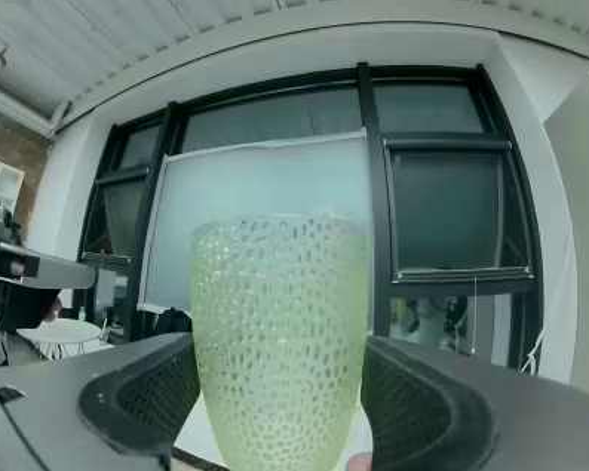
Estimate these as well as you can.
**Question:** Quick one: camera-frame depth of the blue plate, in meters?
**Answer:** Can't see any blue plate.

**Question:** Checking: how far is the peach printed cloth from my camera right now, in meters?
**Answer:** Not found.

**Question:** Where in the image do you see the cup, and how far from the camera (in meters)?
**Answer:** <278, 362>, 0.08 meters

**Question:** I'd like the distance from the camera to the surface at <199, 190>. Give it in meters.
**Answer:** 1.58

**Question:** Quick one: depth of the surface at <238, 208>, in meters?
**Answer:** 1.48

